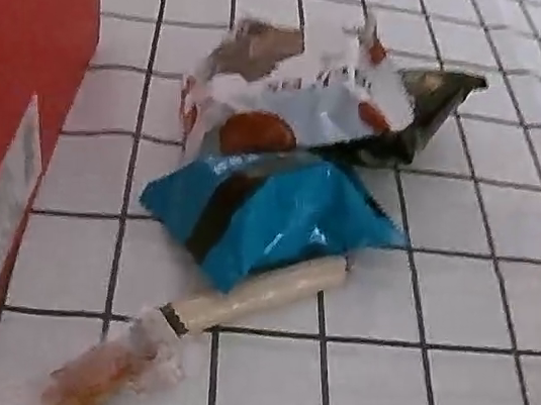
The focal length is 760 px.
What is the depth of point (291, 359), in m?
0.254
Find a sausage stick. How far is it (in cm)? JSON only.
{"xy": [248, 302], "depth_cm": 25.6}
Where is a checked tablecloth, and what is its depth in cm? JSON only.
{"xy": [501, 403], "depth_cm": 25.3}
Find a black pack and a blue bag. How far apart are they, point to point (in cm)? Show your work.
Black pack: pixel (425, 110), depth ≈ 29.7 cm
Blue bag: pixel (268, 221), depth ≈ 25.2 cm
Gap across the image ≈ 8.1 cm
Depth gap = 29.7 - 25.2 = 4.5 cm
Distance = sqrt(gap across the image^2 + depth gap^2) = sqrt(8.1^2 + 4.5^2) = 9.3 cm
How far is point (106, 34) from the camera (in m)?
0.358
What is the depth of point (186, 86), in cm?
33.4
